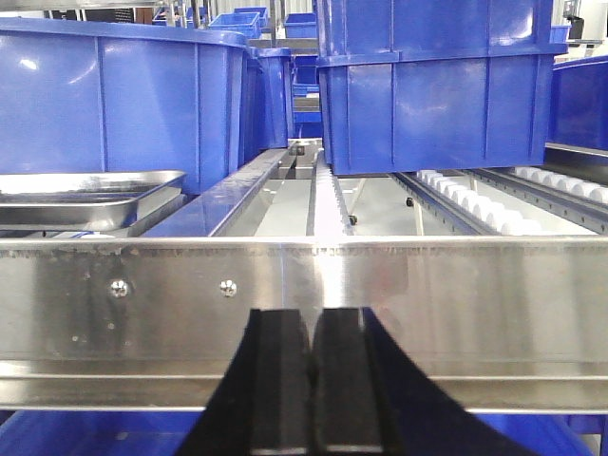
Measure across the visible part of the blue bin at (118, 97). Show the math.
Actual size ≈ 15.0 cm
Edge pixels: (113, 171), (123, 24)
Size in pixels = √((123 - 113)² + (171 - 24)²) = 147 px
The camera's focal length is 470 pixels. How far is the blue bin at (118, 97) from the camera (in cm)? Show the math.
Depth = focal length · actual size / size in pixels = 470 · 15.0 / 147 = 48.0 cm
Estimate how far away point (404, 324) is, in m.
0.25
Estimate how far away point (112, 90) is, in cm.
49.3
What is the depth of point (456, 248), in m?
0.24
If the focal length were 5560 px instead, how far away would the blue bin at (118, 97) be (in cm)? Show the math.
Depth = focal length · actual size / size in pixels = 5560 · 15.0 / 147 = 567.3 cm
